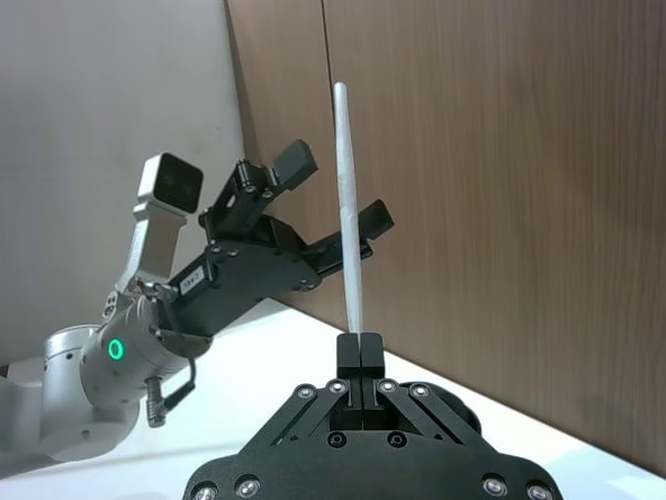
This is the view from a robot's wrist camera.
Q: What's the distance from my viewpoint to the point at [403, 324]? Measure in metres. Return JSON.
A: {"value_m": 0.633}
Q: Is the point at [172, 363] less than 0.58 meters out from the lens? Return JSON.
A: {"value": true}
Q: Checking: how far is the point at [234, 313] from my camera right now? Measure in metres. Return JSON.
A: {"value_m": 0.287}
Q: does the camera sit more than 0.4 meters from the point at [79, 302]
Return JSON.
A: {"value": true}
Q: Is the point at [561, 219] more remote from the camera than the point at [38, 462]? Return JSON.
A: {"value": true}
